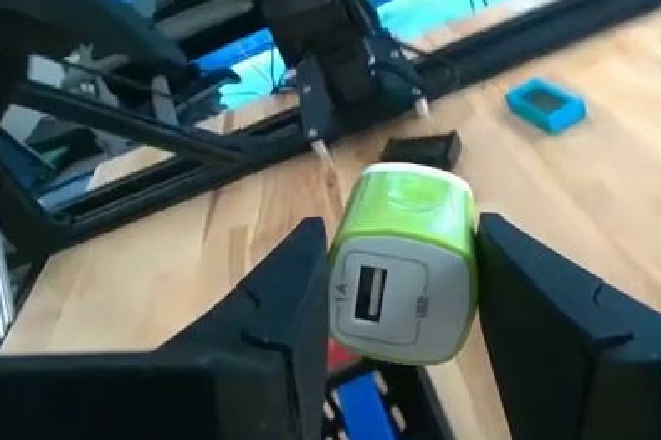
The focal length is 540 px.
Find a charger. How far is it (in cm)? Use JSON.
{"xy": [402, 253], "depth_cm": 9.2}
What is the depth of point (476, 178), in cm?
40.8
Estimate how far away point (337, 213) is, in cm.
43.5
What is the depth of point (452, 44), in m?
0.568
